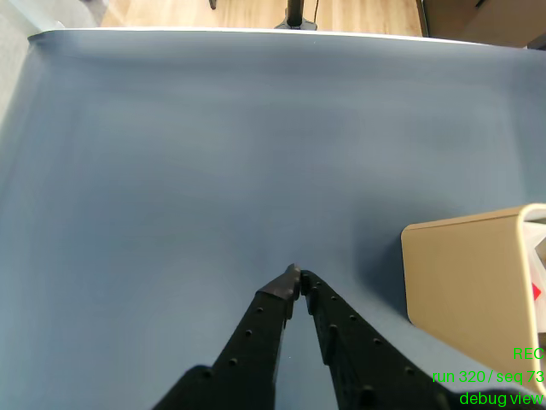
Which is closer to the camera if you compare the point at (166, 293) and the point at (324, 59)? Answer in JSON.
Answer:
{"estimate": "point at (166, 293)"}
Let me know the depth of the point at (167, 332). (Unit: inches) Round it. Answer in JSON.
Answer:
{"estimate_in": 7}
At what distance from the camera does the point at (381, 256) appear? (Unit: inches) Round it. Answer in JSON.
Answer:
{"estimate_in": 7}
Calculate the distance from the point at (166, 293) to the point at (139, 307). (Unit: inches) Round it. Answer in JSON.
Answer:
{"estimate_in": 1}
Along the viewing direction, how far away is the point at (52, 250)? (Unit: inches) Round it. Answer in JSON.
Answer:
{"estimate_in": 7}
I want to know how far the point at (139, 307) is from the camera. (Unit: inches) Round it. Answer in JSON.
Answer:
{"estimate_in": 7}
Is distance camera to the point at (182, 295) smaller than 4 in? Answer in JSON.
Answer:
{"estimate": false}
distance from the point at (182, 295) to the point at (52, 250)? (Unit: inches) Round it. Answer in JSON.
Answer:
{"estimate_in": 5}
